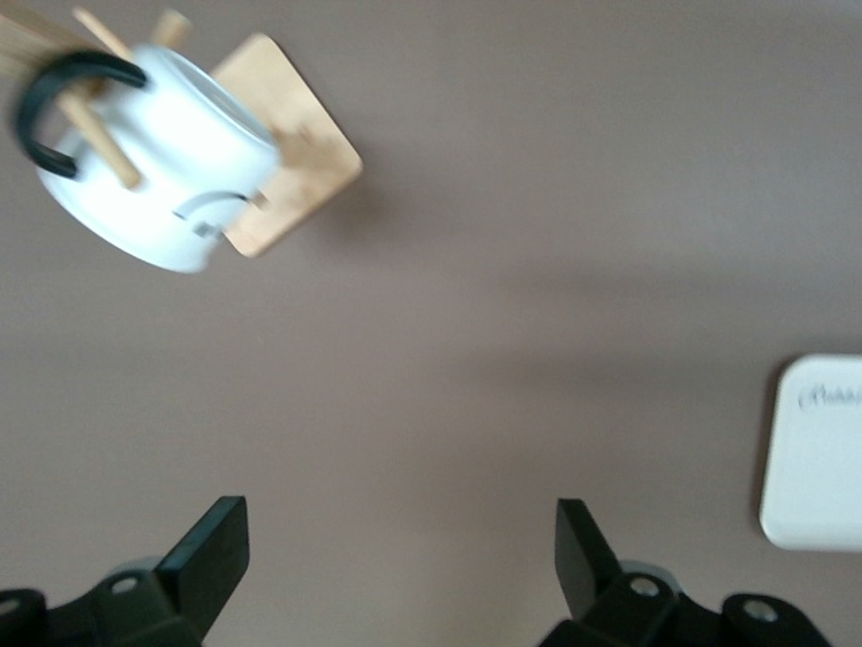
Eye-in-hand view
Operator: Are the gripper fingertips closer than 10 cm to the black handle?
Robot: Nope.
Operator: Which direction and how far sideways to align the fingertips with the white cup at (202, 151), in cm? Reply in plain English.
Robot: To be in line with the white cup, the fingertips should slide 10.8 cm left.
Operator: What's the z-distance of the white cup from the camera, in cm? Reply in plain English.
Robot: The z-distance from the camera to the white cup is 26.4 cm.
